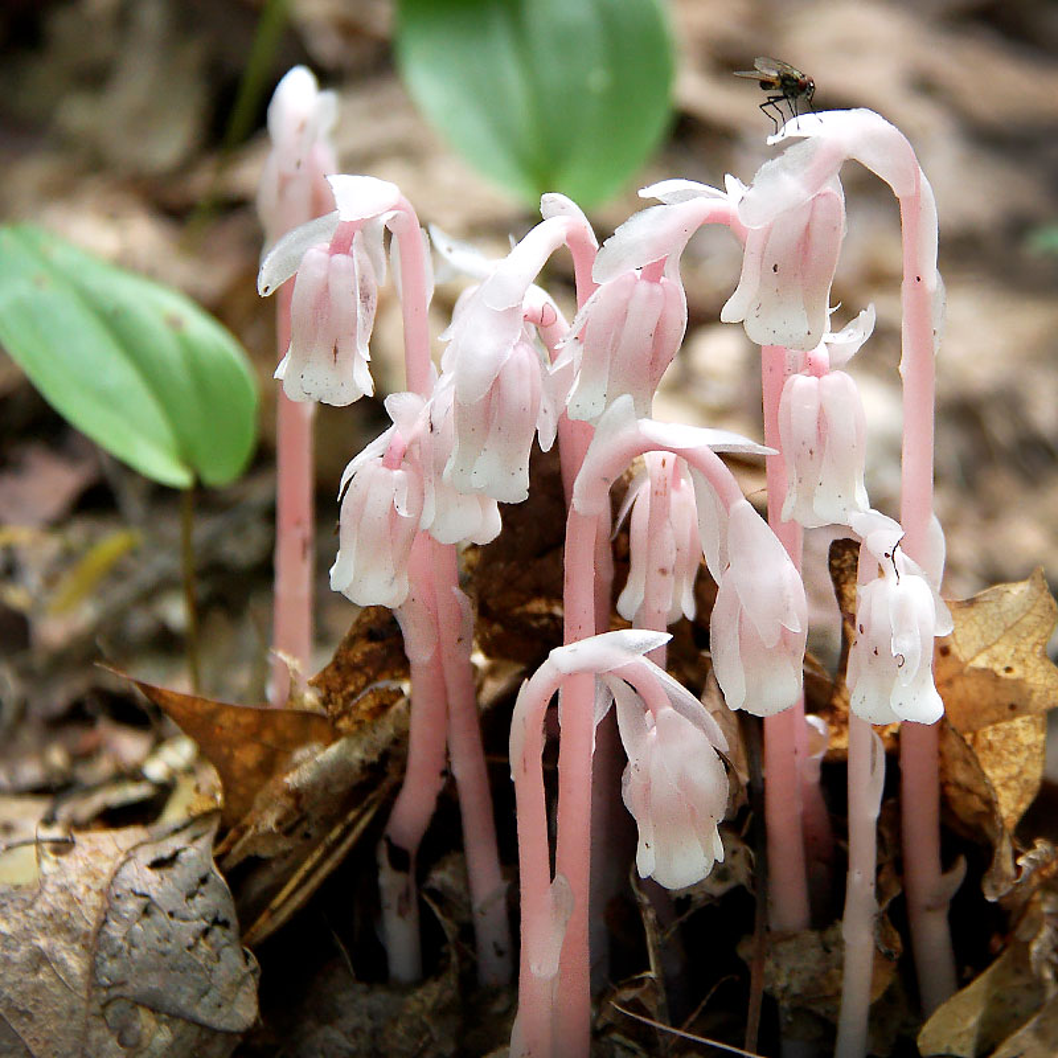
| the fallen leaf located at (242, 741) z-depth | 18.6 cm |
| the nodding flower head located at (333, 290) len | 1.8 cm |
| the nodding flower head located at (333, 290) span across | 1.0 cm |
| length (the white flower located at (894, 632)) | 1.6 cm |
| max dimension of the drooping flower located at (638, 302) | 2.0 cm |
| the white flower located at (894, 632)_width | 0.7 cm |
